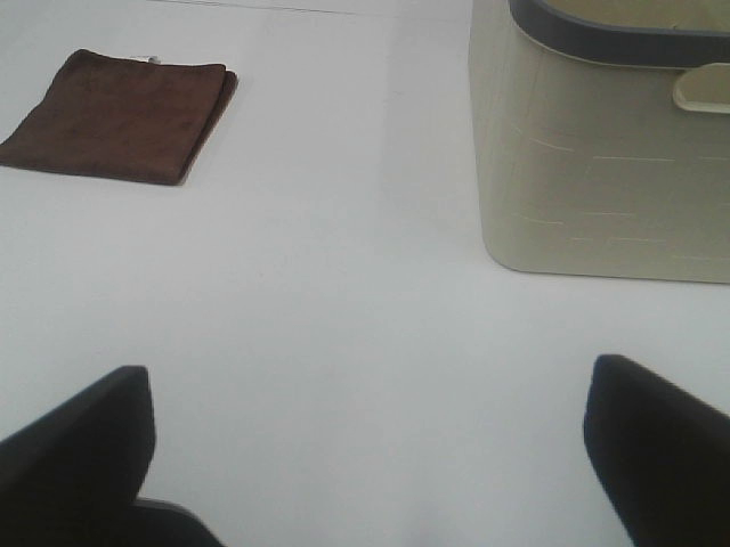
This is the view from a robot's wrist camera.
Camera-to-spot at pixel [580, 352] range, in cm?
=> From where the picture was taken, the spot at pixel [580, 352] is about 39.8 cm away.
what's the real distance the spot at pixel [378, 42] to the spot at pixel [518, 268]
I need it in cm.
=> A straight line from the spot at pixel [378, 42] to the spot at pixel [518, 268] would be 34.8 cm long.
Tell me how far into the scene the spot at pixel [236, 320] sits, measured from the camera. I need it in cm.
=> In camera coordinates, the spot at pixel [236, 320] has a depth of 41.1 cm.
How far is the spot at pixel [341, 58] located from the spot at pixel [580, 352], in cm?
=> The 3D distance between the spot at pixel [341, 58] and the spot at pixel [580, 352] comes to 40.7 cm.
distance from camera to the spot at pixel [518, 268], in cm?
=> From the viewpoint of this photo, the spot at pixel [518, 268] is 43.6 cm away.
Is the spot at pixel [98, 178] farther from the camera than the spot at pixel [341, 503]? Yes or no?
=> yes
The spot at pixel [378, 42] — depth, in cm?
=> The distance from the camera to the spot at pixel [378, 42] is 65.3 cm.
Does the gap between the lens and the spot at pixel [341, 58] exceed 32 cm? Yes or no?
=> yes
